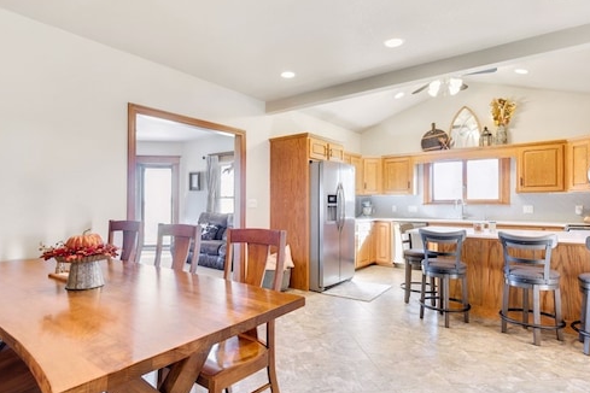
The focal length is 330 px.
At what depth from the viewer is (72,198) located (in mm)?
2877

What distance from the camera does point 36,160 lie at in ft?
8.75

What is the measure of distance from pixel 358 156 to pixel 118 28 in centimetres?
478

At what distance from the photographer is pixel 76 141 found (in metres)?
2.91

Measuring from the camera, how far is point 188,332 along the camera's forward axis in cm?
108

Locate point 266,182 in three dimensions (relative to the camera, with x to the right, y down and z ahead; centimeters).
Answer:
(-44, -20, 492)

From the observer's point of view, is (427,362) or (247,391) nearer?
(247,391)

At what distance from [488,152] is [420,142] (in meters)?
1.20

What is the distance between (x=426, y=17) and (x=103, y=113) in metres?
2.93

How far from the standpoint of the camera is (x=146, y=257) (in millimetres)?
6901

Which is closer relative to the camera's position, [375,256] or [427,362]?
[427,362]

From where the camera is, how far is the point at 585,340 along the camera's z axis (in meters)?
2.74

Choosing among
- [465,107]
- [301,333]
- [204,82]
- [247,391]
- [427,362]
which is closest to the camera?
[247,391]

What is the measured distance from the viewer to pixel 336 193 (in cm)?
489

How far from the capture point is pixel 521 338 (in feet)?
10.0

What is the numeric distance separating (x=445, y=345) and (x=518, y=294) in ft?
3.94

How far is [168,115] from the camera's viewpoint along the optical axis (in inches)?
142

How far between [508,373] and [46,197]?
3.82m

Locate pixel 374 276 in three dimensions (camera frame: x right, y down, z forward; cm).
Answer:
(132, 134, 560)

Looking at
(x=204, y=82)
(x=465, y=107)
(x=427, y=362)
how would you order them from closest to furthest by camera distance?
(x=427, y=362) < (x=204, y=82) < (x=465, y=107)

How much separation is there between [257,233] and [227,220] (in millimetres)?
4394

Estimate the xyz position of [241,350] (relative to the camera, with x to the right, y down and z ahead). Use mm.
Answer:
(-276, 790, 1688)
